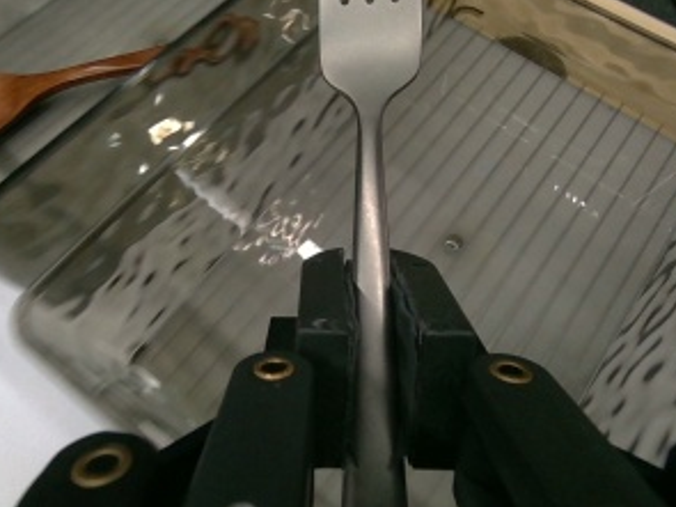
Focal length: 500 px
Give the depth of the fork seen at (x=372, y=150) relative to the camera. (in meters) approx. 0.129 meters
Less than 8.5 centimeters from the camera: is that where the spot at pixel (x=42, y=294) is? no
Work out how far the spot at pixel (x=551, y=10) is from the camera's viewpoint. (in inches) approx. 9.6 inches
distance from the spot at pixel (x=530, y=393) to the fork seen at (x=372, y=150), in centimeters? approx. 7.9 centimeters
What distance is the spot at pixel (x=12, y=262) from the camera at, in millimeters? approx. 159 millimeters
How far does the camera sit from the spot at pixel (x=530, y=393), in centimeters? approx. 6.6 centimeters
